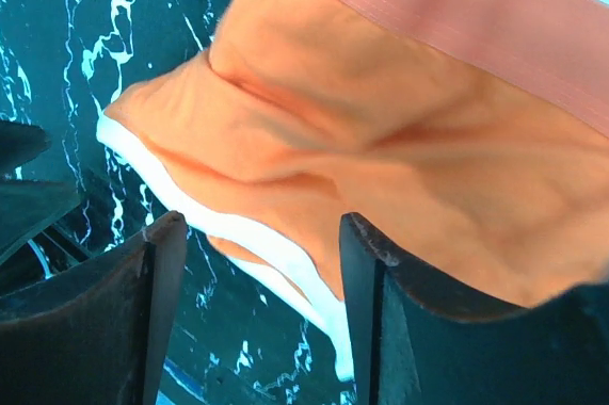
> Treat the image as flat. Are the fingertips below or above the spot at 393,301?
Above.
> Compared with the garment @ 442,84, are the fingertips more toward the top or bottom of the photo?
Bottom.
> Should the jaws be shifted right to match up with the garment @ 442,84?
Yes.
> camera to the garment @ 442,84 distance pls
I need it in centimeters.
Approximately 14.4 cm.
